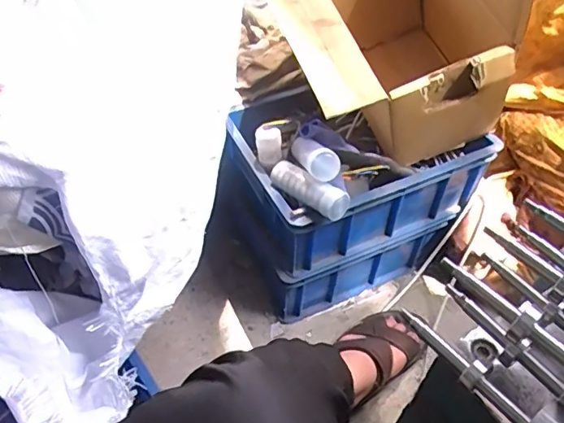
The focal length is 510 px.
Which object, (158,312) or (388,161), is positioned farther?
(388,161)

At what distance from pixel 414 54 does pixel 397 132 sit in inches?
14.39

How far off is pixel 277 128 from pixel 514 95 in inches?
19.63

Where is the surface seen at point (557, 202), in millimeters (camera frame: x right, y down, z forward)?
(483, -16, 897)

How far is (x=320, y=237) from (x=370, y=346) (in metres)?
0.204

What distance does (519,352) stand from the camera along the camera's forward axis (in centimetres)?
39.1

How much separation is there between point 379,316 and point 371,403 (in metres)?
0.152

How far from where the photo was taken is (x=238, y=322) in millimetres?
963

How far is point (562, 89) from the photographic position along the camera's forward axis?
95.1 cm

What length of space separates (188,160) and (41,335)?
0.475 m

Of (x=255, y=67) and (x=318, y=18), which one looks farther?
(x=255, y=67)

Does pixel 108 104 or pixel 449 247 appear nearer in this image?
pixel 108 104

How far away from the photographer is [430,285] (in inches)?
39.18

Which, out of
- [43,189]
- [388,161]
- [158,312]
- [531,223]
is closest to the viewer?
[43,189]

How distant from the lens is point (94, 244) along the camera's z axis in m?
0.572

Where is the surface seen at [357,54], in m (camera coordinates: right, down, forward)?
(0.114, -0.237, 0.773)

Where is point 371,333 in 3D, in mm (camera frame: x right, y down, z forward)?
(155, 211, 881)

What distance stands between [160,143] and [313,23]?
32.5 centimetres

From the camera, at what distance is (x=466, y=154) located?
2.808ft

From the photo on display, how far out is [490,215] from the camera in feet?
3.061

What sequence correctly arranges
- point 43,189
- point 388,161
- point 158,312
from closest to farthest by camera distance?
1. point 43,189
2. point 158,312
3. point 388,161

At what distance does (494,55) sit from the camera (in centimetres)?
69.7

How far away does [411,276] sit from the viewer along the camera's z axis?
1020 millimetres
